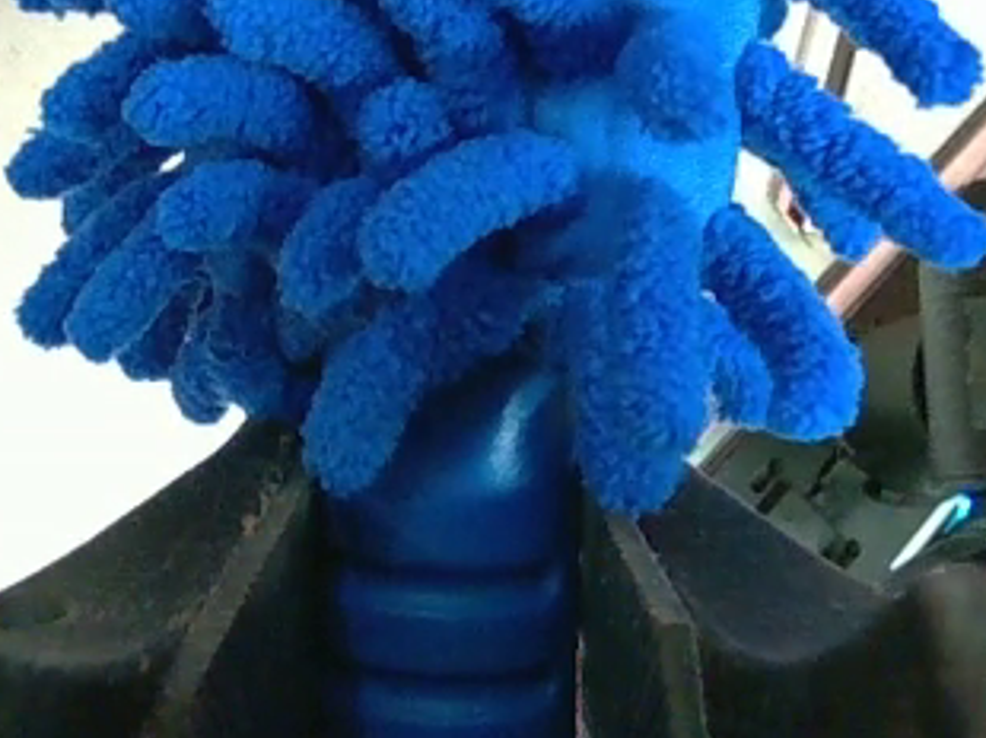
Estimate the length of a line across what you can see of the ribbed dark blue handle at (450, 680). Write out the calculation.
Actual size ~ 2.0 cm
Edge pixels: (328, 679), (570, 682)
Size in pixels = sqrt((570 - 328)**2 + (682 - 679)**2) = 242 px
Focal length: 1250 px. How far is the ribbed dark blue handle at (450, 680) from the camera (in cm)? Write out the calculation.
Distance from the camera = focal length * actual size / size in pixels = 1250 * 2.0 / 242 = 10.3 cm
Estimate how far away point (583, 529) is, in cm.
10.4
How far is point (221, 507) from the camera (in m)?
0.10
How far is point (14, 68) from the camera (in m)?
0.42
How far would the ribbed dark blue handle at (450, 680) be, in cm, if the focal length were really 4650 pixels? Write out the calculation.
Distance from the camera = focal length * actual size / size in pixels = 4650 * 2.0 / 242 = 38.4 cm
